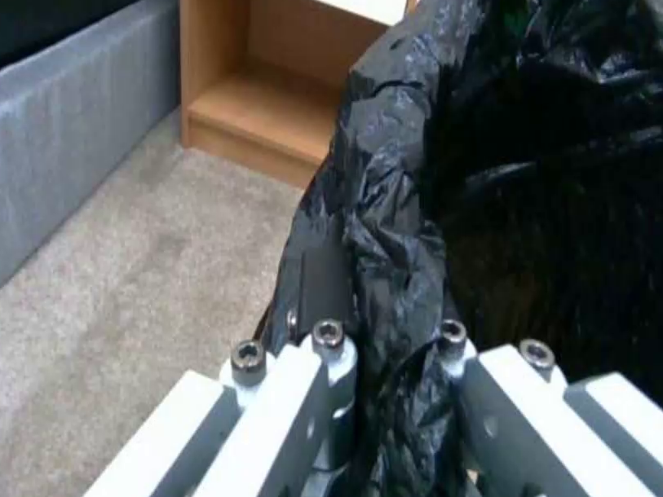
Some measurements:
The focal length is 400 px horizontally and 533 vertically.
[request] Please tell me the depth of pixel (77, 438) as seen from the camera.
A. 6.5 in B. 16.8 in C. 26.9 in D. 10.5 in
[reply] B. 16.8 in
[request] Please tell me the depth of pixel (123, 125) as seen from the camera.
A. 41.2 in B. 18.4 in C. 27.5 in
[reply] C. 27.5 in
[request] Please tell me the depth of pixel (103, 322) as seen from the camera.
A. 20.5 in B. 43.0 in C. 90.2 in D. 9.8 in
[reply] A. 20.5 in
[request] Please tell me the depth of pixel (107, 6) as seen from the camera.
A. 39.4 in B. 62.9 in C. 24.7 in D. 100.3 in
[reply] C. 24.7 in
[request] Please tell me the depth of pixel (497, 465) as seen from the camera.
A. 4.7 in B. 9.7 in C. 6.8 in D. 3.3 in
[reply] D. 3.3 in
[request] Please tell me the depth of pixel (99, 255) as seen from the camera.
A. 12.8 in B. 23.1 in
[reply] B. 23.1 in
